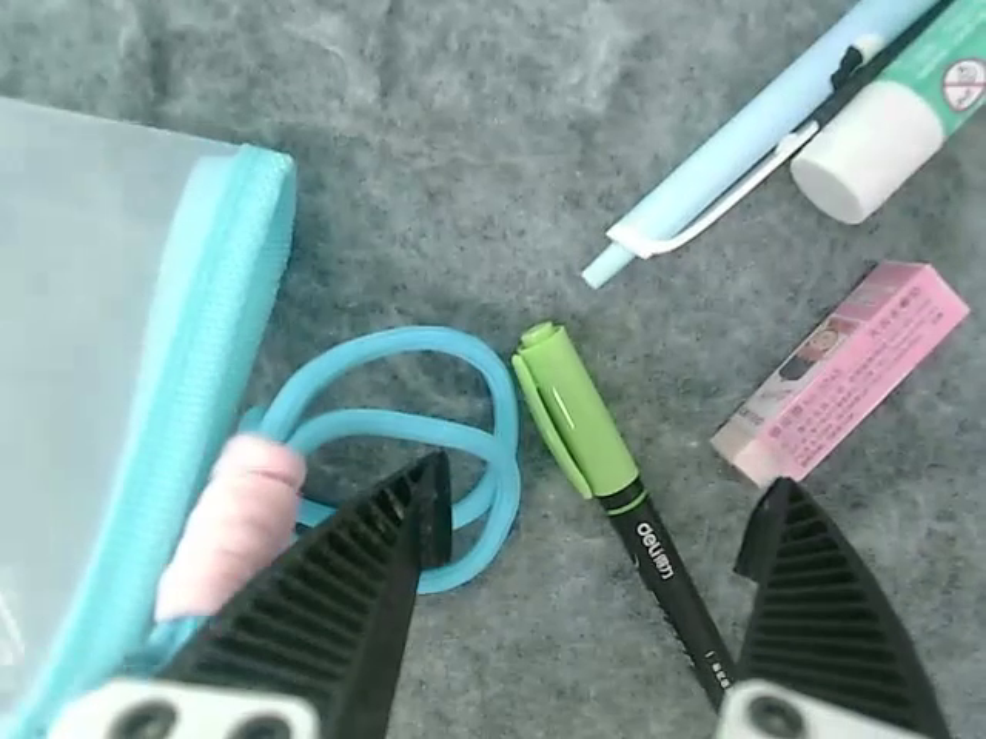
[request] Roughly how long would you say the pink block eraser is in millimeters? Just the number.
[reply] 57
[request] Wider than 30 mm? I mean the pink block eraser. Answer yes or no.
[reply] No
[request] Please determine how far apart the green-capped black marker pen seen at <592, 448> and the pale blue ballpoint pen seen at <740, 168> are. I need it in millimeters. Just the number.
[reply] 67
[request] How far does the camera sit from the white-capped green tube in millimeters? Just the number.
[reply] 136
